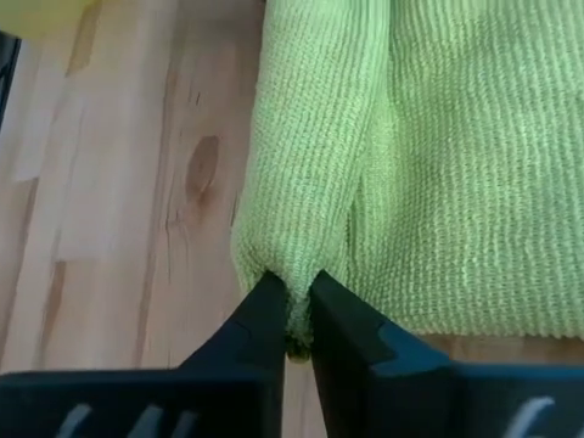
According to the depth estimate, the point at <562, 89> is 103 mm from the camera.
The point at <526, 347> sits 97 mm from the camera.
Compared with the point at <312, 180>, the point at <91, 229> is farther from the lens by 97 mm.
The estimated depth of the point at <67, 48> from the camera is 276 mm.
